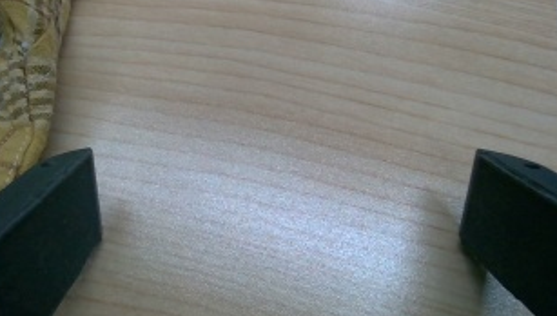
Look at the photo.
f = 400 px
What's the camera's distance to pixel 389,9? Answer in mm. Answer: 137 mm
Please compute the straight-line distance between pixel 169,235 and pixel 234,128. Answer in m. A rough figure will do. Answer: 0.04 m
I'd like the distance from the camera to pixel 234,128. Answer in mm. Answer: 117 mm
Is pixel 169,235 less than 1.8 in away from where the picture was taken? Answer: no
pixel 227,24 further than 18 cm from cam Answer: no
